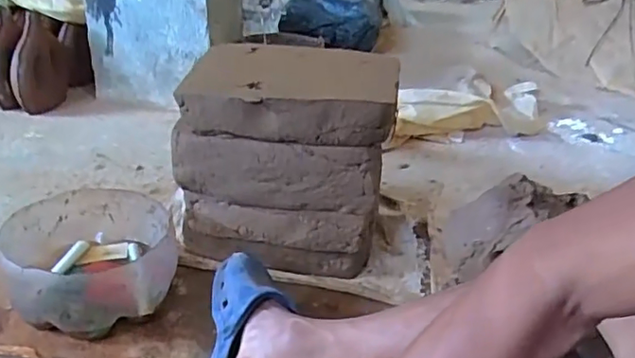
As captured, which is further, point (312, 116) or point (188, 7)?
point (188, 7)

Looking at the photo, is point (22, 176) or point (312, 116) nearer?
point (312, 116)

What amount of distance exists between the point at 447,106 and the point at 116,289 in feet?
3.263

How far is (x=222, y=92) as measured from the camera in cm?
76.2

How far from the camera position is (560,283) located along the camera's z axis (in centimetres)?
35.0

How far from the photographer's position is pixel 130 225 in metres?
0.913

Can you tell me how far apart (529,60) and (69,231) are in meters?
1.839

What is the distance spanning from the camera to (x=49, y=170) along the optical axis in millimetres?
1172

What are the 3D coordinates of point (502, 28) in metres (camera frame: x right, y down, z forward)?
(0.831, -0.670, 2.623)

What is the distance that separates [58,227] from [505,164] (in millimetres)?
955

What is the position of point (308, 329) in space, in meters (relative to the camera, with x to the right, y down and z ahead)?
(-0.010, 0.172, 0.628)

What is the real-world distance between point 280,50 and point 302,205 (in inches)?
10.29

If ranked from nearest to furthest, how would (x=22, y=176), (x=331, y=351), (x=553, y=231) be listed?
(x=553, y=231)
(x=331, y=351)
(x=22, y=176)

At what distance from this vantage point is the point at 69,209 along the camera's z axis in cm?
86.1

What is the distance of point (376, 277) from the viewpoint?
0.907 m

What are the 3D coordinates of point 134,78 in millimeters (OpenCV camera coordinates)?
(-504, -275, 1540)

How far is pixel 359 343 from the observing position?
2.002 feet

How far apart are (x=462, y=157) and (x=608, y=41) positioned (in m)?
0.997

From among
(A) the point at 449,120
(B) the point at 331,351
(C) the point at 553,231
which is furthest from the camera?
(A) the point at 449,120

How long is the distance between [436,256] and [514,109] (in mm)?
875

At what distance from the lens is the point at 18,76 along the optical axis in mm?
1389

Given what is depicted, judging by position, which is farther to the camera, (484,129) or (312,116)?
(484,129)

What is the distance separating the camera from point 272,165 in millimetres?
800
